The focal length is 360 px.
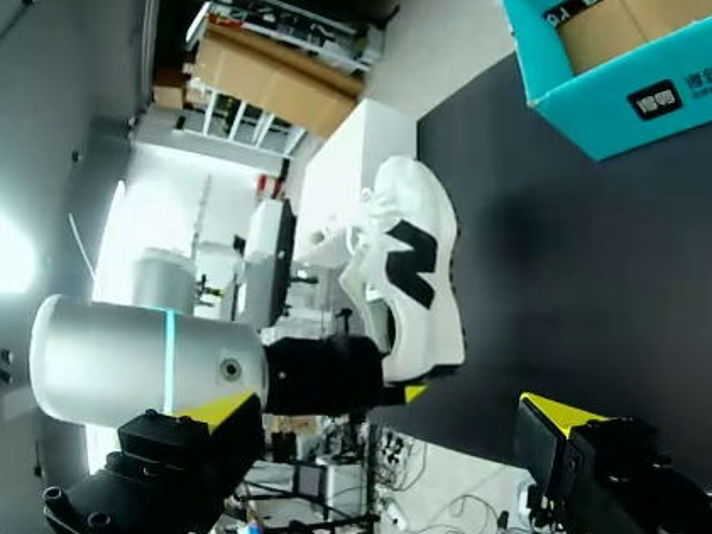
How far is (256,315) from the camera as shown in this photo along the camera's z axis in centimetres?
206.6

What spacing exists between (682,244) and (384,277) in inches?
13.54

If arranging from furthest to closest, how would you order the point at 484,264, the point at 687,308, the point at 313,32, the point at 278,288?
the point at 313,32 > the point at 278,288 > the point at 484,264 > the point at 687,308

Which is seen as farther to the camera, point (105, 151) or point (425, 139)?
point (105, 151)

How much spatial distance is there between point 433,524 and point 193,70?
14.358ft

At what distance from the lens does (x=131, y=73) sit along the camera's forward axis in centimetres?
359.5

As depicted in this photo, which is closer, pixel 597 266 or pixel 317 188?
pixel 597 266

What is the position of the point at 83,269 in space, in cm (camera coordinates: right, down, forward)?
(-360.3, 1.2, 371.5)

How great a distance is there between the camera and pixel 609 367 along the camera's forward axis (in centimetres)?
32.7

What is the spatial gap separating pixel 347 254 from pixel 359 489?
1707 millimetres

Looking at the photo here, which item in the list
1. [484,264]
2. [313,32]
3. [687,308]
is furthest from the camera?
[313,32]

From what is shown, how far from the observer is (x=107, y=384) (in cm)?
19.0

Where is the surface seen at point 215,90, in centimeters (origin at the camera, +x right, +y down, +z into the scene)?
(-163.6, -199.4, 350.8)

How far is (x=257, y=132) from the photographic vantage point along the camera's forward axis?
4.926m

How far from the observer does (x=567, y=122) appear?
0.321 meters

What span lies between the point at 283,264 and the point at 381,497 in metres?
1.503

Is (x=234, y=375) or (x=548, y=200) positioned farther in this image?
(x=548, y=200)

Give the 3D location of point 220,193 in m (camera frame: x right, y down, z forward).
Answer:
(-1.977, -1.062, 4.882)

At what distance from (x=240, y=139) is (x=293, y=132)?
2.667 ft

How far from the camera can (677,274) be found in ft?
0.883

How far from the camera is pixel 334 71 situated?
3.274 m

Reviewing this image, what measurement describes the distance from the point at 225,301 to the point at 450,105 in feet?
9.682

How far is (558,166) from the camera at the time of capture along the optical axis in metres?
0.439
